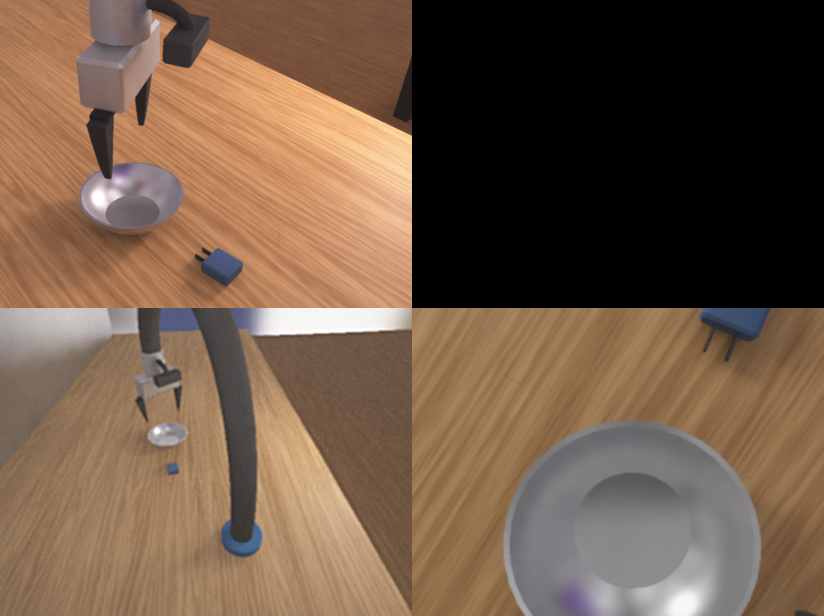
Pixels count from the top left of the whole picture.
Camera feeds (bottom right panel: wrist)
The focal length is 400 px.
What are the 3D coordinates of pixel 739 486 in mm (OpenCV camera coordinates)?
(58, 11, 190)

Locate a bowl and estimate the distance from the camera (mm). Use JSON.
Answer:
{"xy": [632, 546], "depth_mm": 229}

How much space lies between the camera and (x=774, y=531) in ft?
0.74

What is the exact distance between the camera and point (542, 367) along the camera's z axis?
22.5cm

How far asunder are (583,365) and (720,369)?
0.08 meters

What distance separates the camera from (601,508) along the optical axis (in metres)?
0.23

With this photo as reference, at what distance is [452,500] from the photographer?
23.6 centimetres

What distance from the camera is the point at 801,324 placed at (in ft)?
0.70

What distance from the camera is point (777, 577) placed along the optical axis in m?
0.23

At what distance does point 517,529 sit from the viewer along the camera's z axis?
20.4 centimetres

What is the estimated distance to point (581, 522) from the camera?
9.01 inches

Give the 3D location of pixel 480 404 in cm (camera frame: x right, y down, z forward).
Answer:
(-7.8, -3.3, 22.9)
